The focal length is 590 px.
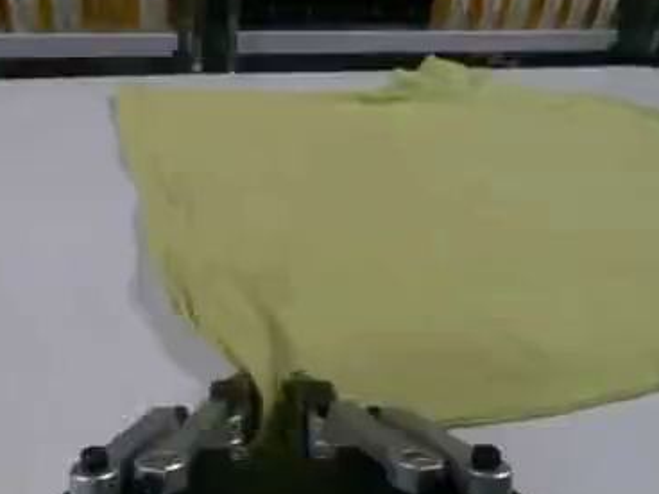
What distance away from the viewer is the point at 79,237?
0.31m

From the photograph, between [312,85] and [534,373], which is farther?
[312,85]

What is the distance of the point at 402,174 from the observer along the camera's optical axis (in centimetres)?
42.6

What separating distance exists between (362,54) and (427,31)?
20.1cm

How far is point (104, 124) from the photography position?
0.45 m

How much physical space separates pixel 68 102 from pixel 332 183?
257 millimetres

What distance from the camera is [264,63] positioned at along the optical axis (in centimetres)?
130.0

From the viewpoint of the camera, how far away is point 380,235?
0.35 m

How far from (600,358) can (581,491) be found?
68 millimetres

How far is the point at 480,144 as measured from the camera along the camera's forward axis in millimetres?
499

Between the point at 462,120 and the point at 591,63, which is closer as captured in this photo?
the point at 462,120

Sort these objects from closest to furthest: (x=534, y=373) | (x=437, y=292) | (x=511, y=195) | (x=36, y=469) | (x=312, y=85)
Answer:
(x=36, y=469) < (x=534, y=373) < (x=437, y=292) < (x=511, y=195) < (x=312, y=85)

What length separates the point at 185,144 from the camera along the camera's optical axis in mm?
417

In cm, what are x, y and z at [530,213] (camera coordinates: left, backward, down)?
(-12.6, -40.0, -2.1)

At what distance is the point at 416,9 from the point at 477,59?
1.024 ft

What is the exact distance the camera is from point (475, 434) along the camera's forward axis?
225mm

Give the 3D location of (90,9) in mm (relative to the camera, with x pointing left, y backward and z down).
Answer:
(414, -975, -413)

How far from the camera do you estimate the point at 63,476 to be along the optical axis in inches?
7.16

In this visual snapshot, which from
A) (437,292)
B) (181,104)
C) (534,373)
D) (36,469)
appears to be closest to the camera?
(36,469)

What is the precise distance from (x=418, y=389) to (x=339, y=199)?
170 mm

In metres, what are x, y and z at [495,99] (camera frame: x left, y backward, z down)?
(-0.159, -0.614, -0.145)

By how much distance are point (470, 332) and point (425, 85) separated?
41.0 centimetres

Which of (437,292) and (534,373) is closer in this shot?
(534,373)
